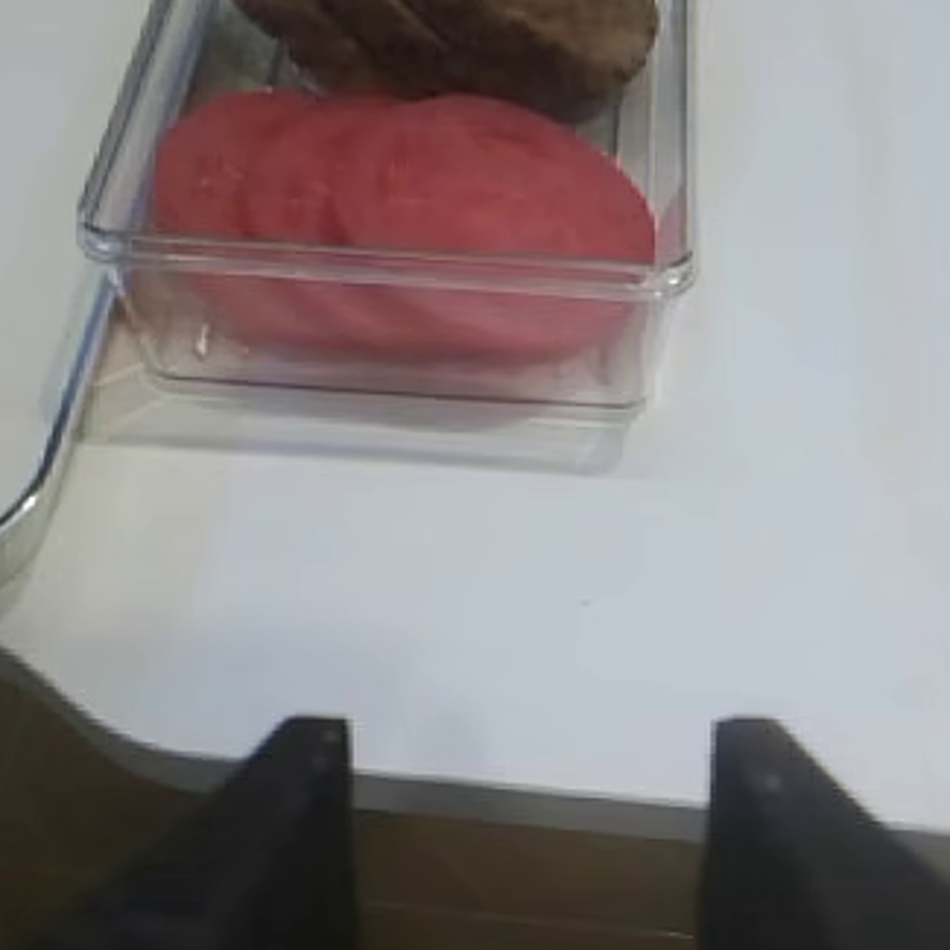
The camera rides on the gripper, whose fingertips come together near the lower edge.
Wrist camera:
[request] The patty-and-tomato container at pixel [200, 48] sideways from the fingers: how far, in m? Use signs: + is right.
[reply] -0.083
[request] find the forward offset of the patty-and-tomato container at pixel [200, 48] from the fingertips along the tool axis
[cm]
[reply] 28.4
